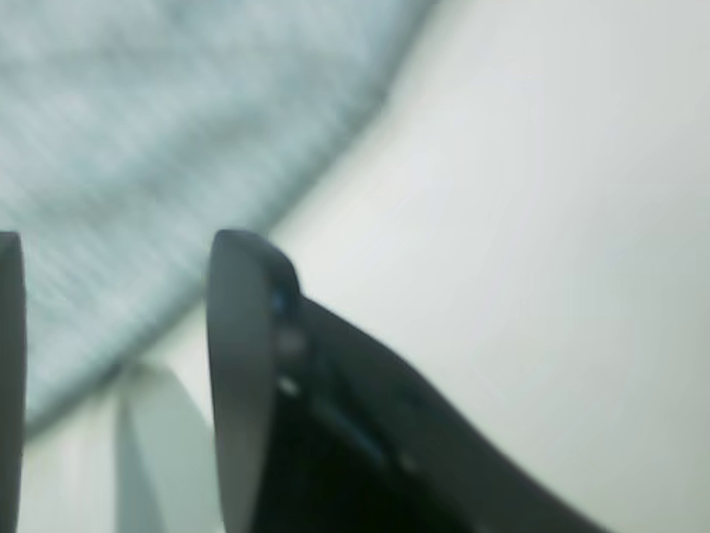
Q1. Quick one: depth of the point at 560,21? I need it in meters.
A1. 0.177

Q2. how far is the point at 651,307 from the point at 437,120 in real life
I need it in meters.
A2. 0.056

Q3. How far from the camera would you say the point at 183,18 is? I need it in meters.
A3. 0.178

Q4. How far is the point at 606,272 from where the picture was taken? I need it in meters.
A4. 0.172

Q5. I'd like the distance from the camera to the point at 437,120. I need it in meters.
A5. 0.176

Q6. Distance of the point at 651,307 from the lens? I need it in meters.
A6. 0.171

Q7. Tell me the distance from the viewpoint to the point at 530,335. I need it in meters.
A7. 0.172

